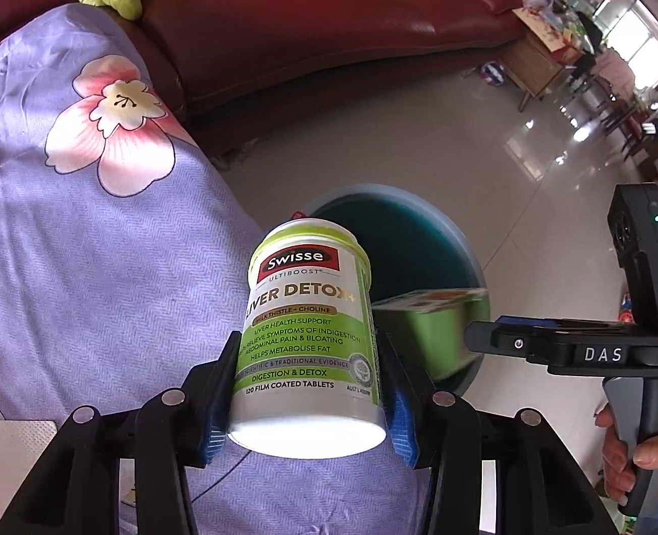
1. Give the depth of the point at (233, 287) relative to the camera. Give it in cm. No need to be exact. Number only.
17
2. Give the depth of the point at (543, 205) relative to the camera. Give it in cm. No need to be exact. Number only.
114
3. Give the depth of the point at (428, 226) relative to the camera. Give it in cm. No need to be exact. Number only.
33
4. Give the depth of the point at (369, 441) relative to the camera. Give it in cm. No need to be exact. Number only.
8
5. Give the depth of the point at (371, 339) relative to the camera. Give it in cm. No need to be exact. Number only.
10
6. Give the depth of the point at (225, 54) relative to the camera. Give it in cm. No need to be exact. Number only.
38
